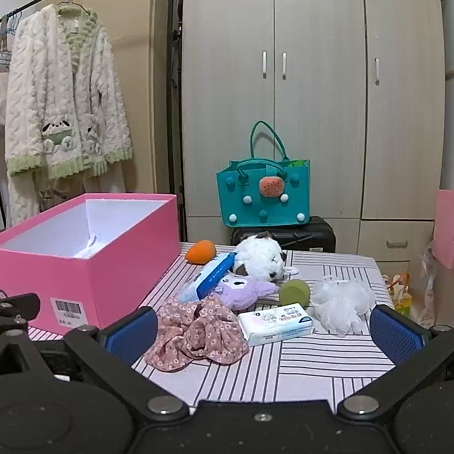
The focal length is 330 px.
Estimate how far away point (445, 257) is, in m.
1.032
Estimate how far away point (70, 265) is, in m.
0.306
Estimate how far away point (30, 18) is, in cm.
72.3
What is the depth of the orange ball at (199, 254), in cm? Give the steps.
Real size ≈ 5.4 cm
Edge pixels: (189, 263), (213, 243)
Size in pixels = √((213 - 189)² + (263 - 243)²) = 31 px
Depth = focal length · real size / size in pixels = 330 · 5.4 / 31 = 57.5 cm
